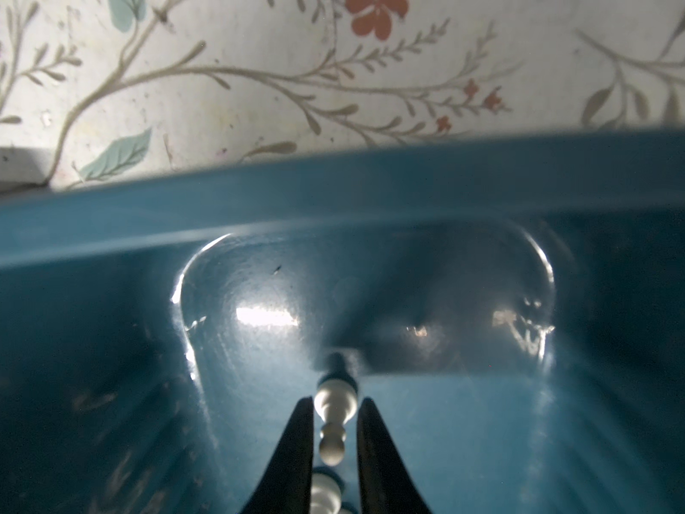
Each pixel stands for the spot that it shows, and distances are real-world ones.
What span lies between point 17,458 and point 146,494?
0.048 m

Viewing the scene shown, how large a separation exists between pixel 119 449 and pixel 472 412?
4.65 inches

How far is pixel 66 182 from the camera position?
0.092m

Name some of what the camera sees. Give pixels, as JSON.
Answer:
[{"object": "teal tray", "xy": [340, 178]}]

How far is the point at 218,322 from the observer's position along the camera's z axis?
0.332 ft

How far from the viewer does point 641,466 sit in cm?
7.9

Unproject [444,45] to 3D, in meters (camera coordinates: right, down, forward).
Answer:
(0.026, -0.052, 0.074)

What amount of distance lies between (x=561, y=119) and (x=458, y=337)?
67 millimetres

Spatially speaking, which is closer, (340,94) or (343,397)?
(340,94)

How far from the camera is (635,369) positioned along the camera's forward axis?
7.7 centimetres

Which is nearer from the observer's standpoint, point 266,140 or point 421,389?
point 266,140

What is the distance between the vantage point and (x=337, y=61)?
7.7cm

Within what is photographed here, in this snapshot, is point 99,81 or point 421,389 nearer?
point 99,81

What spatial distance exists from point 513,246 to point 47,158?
148 millimetres

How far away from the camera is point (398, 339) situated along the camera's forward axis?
101 mm

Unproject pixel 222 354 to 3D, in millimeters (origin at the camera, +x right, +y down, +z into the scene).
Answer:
(-44, 33, 106)

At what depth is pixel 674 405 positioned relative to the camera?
0.226ft

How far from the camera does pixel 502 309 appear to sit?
0.094m
